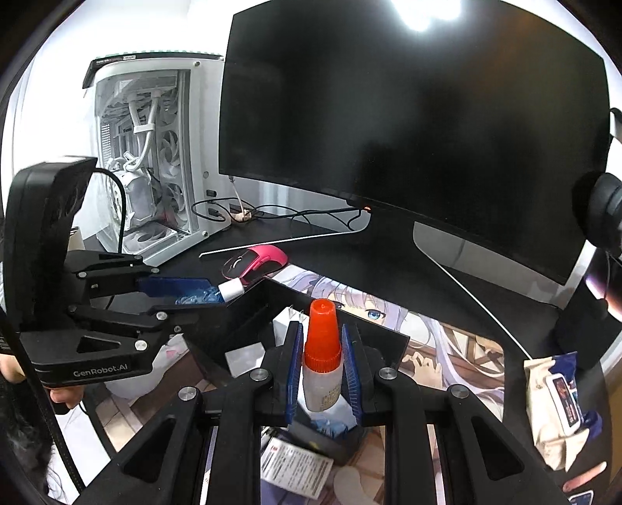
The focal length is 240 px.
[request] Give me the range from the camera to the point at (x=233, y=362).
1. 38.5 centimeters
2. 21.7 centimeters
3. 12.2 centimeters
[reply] 2
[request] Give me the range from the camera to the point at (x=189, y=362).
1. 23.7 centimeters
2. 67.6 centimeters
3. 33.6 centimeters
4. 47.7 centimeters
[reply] 1
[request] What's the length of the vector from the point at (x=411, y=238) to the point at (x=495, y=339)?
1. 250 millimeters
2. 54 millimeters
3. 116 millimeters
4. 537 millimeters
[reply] 1
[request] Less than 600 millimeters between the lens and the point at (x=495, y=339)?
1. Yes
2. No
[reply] 1
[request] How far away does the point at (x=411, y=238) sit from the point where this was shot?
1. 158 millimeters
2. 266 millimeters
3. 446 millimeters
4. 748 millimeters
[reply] 3
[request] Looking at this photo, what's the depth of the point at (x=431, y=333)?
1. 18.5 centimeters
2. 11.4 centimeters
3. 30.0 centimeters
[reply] 3
